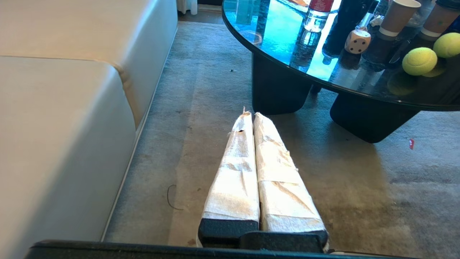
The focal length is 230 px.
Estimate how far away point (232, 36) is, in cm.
154.7
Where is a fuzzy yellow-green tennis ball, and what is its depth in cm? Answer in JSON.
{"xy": [421, 58], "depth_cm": 54.7}
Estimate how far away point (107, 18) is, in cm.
67.2
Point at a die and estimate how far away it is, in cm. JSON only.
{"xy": [358, 40], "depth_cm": 60.9}
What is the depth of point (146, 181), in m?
0.804
